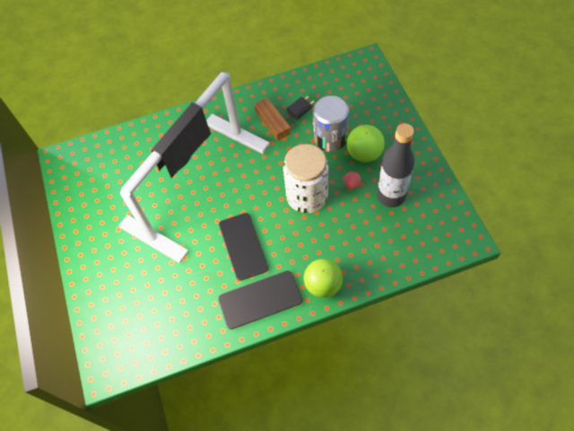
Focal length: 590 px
The z-distance from the camera to the jar at pixel x=306, y=178 is 1.12 m.
The camera depth at the ball at pixel x=352, y=180 is 1.23 m.
Looking through the camera, the spot at x=561, y=406 is about 1.72 m away.
